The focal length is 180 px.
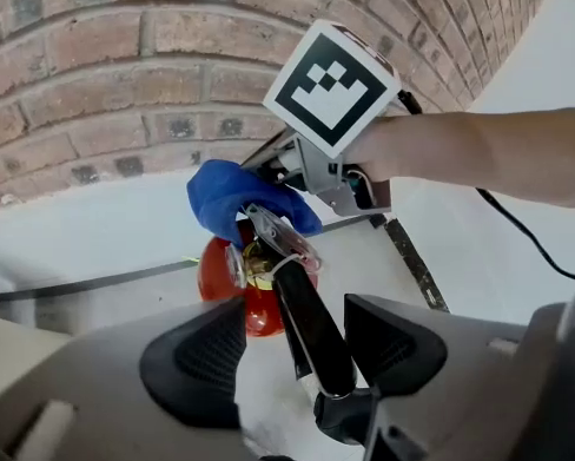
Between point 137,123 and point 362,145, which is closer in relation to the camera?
point 362,145

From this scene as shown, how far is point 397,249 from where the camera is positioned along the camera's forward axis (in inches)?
33.24

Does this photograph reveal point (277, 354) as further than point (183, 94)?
Yes

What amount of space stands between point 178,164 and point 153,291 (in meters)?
0.410

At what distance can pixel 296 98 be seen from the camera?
3.69 inches

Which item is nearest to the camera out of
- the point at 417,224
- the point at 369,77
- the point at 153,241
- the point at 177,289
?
the point at 369,77

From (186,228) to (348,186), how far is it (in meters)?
0.361

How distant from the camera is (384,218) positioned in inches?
31.75

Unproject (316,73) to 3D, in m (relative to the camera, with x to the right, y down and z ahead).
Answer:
(0.017, -0.091, 0.080)

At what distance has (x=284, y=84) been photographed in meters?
0.089

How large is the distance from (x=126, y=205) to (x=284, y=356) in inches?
21.87

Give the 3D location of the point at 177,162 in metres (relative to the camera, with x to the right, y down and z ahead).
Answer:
(-0.182, -0.109, 0.252)

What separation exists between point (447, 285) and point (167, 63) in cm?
111.0

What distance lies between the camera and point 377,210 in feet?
0.551

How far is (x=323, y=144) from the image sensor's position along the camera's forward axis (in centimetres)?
11.1

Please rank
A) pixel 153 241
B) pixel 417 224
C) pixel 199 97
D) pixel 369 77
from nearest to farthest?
1. pixel 369 77
2. pixel 199 97
3. pixel 153 241
4. pixel 417 224

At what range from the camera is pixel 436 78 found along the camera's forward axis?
0.829 feet

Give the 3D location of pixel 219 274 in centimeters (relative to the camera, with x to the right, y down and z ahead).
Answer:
(-6.2, 4.1, 15.8)

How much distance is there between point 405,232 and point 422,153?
836 millimetres

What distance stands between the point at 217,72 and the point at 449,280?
1.040 meters

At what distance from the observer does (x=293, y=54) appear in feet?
0.246

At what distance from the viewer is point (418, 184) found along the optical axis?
67.4 cm

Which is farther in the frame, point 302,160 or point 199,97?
point 199,97
